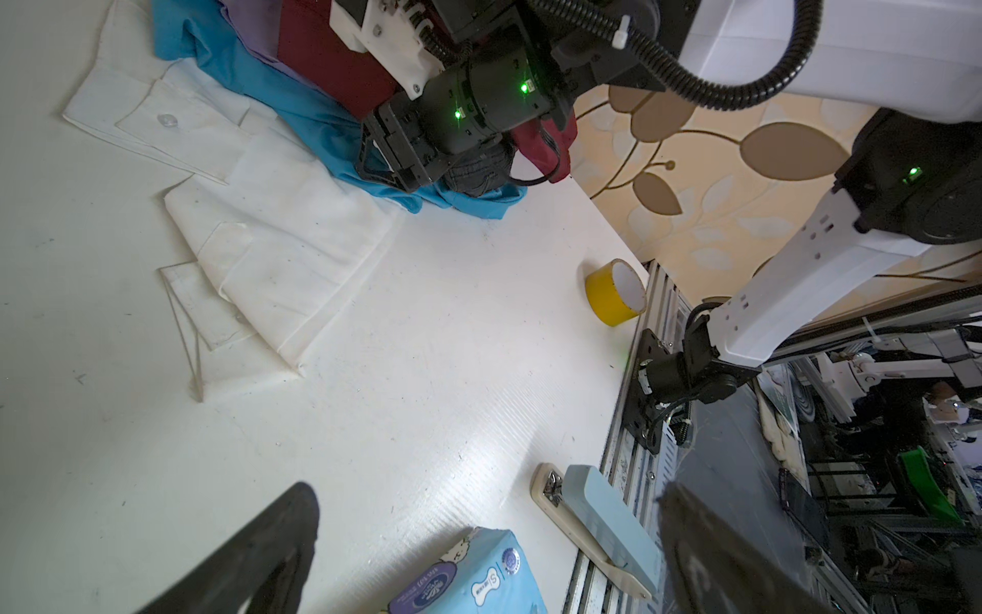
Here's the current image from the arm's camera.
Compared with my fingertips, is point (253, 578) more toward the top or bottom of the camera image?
bottom
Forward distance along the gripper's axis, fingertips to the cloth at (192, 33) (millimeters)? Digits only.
297
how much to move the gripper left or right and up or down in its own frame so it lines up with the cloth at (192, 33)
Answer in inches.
9.8 to the left, 5.9 up
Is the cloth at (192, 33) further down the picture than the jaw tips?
no
